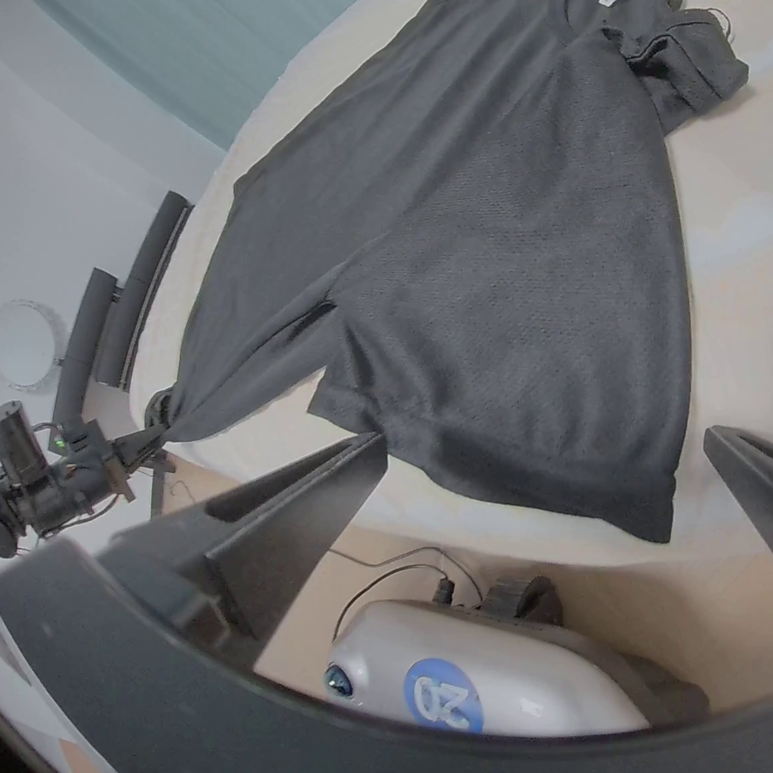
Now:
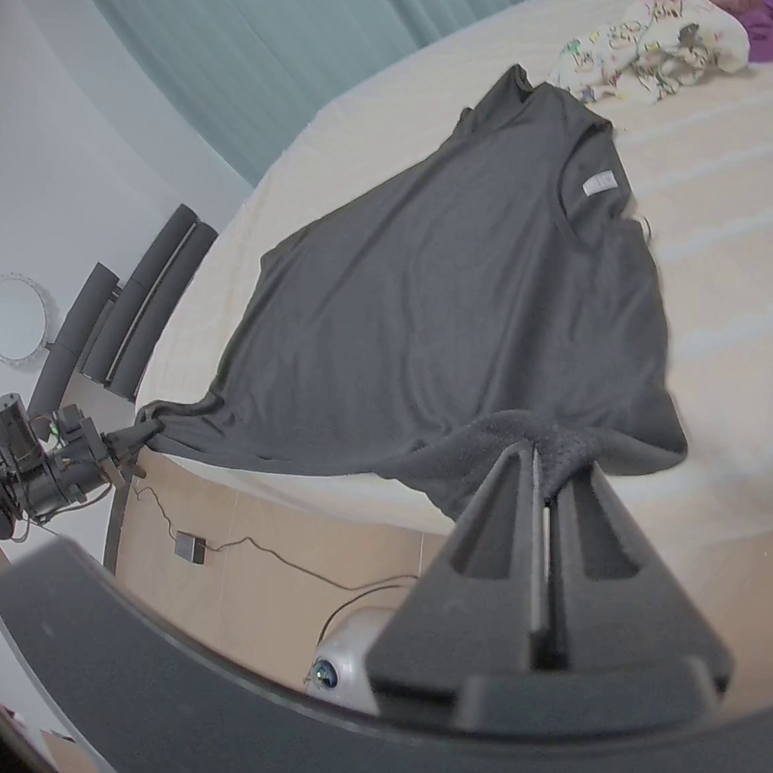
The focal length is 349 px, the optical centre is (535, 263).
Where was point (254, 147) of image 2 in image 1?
[234, 119]
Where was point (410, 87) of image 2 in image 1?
[375, 5]
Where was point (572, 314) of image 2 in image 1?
[600, 165]
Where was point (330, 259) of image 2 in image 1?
[279, 189]
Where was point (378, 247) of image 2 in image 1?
[327, 157]
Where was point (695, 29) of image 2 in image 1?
out of view
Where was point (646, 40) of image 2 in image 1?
out of view
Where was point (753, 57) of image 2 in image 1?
out of view
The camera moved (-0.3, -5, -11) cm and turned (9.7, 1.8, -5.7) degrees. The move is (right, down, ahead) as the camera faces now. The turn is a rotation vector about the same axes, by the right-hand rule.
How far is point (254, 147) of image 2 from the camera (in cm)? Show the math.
Same point in image 1: (234, 119)
Lens distortion: too large to triangulate
Estimated depth ~ 190.7 cm
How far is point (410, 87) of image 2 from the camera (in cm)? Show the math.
Same point in image 1: (375, 5)
Lens distortion: too large to triangulate
Estimated depth ~ 86.5 cm
